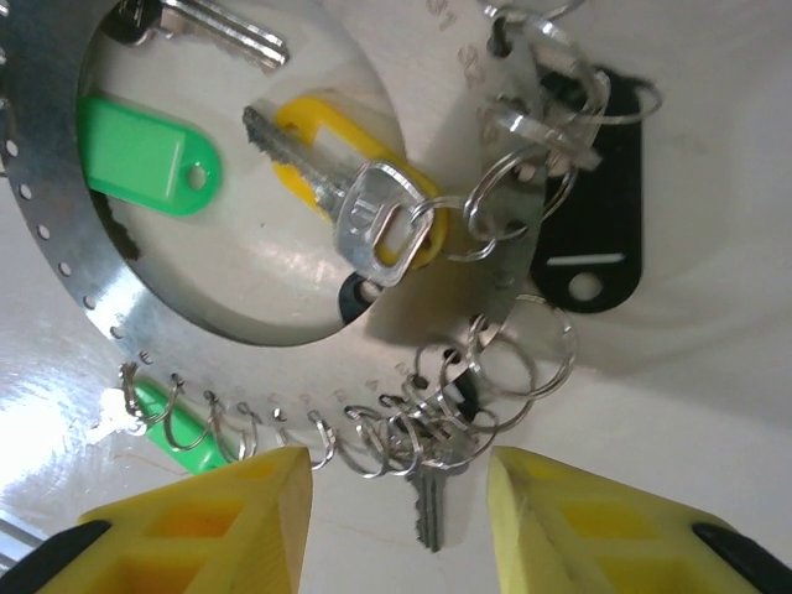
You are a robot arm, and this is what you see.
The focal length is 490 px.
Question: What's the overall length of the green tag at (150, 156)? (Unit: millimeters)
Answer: It's 38 millimeters long.

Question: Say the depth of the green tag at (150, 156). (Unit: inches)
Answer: Around 4.7 inches.

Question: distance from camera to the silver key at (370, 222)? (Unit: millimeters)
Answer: About 102 millimeters from the camera.

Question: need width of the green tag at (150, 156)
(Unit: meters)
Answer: About 0.023 meters across.

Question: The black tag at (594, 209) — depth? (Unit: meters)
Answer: Approximately 0.095 meters.

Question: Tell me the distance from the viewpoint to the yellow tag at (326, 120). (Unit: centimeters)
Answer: Somewhere near 10.4 centimeters.

